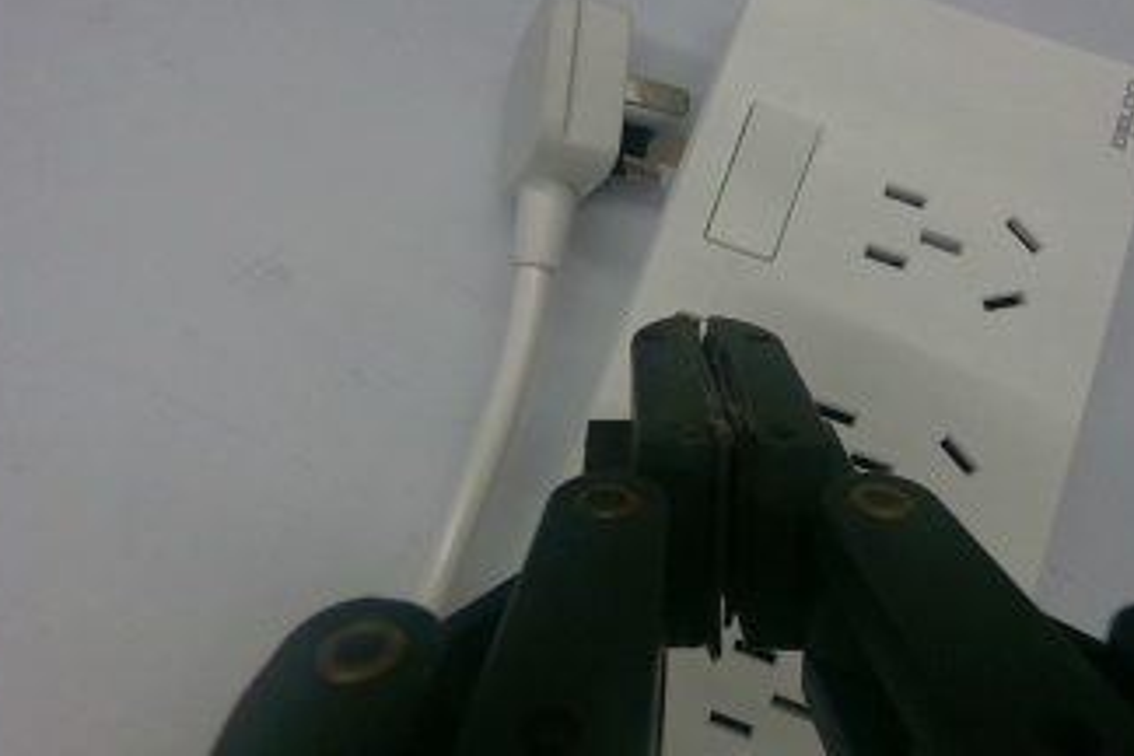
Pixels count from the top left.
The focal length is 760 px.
Tip to tip, the rocker switch measures about 0.029 metres.
The real width of the rocker switch is roughly 0.013 metres.
